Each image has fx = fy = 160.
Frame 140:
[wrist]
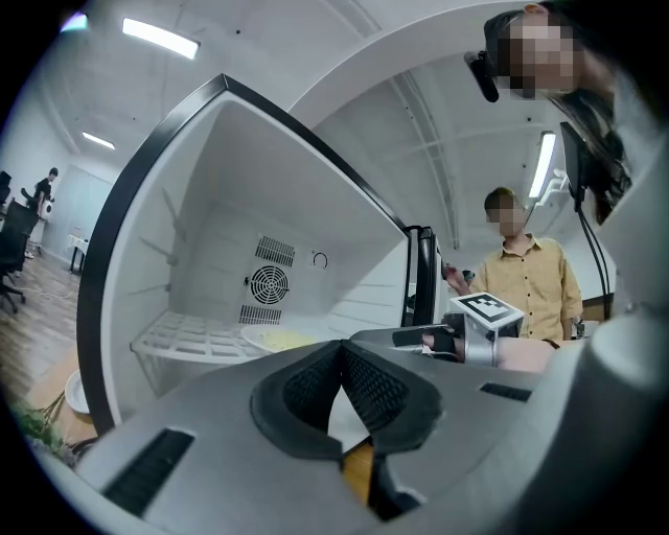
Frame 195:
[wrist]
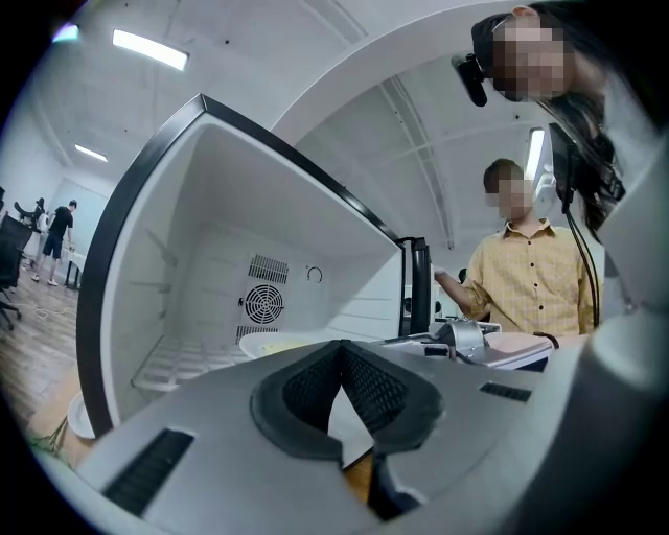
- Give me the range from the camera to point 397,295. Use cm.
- approximately 29.4 cm
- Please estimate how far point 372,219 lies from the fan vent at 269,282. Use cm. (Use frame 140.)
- approximately 23.6 cm
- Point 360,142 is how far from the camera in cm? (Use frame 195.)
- approximately 198.6 cm
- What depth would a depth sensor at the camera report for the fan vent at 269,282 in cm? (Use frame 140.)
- approximately 30.9 cm
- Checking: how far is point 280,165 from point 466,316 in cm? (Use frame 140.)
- approximately 25.8 cm
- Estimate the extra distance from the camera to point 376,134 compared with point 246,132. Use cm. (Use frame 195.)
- approximately 170.2 cm
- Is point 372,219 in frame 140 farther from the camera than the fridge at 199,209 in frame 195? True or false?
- true
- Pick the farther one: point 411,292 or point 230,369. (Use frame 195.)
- point 411,292
